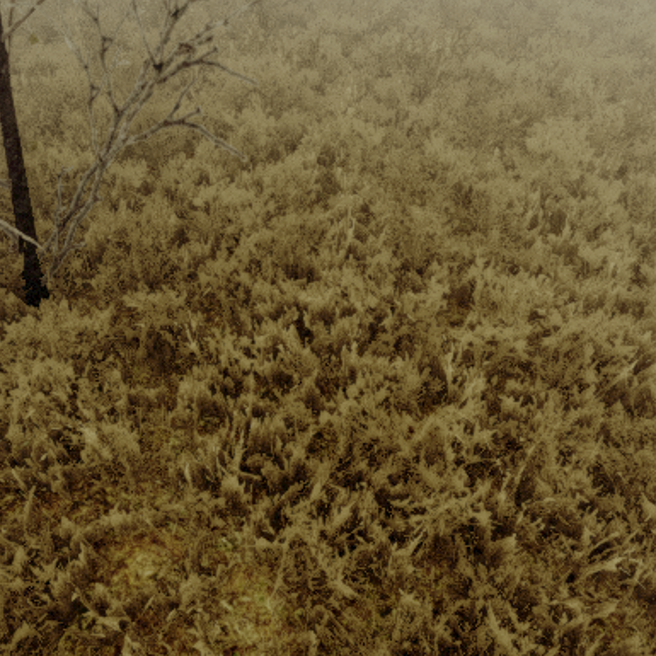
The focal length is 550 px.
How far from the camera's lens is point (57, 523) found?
3339 millimetres

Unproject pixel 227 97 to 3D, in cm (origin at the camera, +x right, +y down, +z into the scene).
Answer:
(-126, -284, 653)

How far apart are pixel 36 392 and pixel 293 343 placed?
180 cm

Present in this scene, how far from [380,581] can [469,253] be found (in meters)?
2.86

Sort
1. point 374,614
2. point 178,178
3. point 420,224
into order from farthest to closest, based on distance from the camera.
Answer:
point 178,178 → point 420,224 → point 374,614

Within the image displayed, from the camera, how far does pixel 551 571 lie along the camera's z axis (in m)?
3.36

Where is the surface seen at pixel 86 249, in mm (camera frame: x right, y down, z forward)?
(-2221, -720, 4800)

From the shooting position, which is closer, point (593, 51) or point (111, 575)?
point (111, 575)

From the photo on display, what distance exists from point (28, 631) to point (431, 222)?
419 cm

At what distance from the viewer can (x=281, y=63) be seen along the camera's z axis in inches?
295

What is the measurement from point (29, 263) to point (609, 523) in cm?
456

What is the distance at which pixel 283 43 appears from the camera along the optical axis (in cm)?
730

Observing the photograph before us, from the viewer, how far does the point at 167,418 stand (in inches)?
148

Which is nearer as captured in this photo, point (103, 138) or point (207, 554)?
point (207, 554)

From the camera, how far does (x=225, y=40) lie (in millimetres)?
7965

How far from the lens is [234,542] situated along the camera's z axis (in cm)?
334

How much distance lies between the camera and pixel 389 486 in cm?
335

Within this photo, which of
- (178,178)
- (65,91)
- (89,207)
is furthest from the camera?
(65,91)

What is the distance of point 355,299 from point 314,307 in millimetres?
351

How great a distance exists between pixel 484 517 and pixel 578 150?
4.56m

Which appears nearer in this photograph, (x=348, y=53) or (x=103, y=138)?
(x=103, y=138)

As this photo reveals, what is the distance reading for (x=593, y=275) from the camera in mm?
5097

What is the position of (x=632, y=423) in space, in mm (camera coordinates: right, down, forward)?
(2047, 637, 3893)
